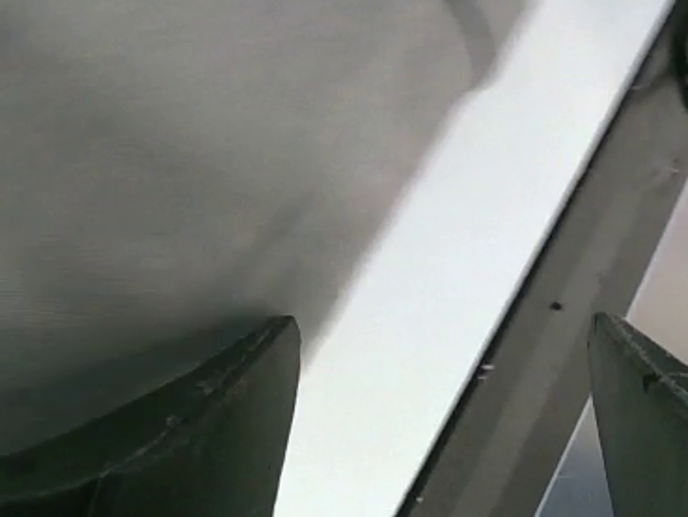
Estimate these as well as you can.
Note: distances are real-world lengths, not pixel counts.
Prompt: What's the straight distance from the spot at x=431, y=284 over to the spot at x=498, y=140?
Response: 5.7 centimetres

Prompt: Could you work out the distance between the spot at x=651, y=450 and the spot at x=291, y=478?
Response: 13.1 centimetres

Prompt: Give the 3D distance separating the spot at x=675, y=202 and the spot at x=355, y=454.
Response: 28.7 centimetres

